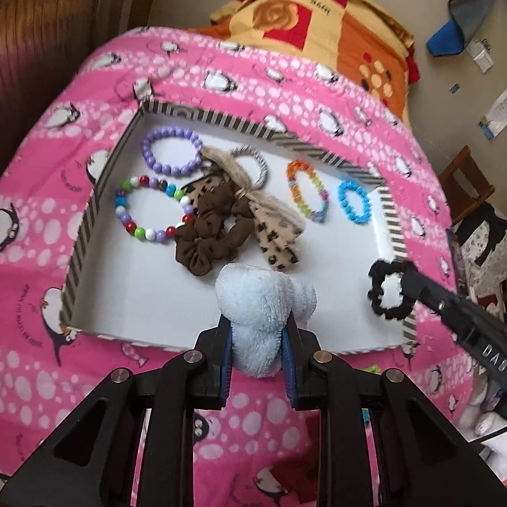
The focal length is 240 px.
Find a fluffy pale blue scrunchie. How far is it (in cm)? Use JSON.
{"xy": [262, 309], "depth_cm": 9.3}
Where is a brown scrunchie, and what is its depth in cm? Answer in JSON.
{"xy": [216, 234], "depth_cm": 18.6}
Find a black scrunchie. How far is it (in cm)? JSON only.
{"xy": [389, 290], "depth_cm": 26.6}
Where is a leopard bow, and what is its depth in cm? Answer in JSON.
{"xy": [274, 234], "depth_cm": 19.4}
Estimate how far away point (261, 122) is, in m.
0.29
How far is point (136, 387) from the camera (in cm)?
6.5
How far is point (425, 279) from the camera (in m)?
0.14
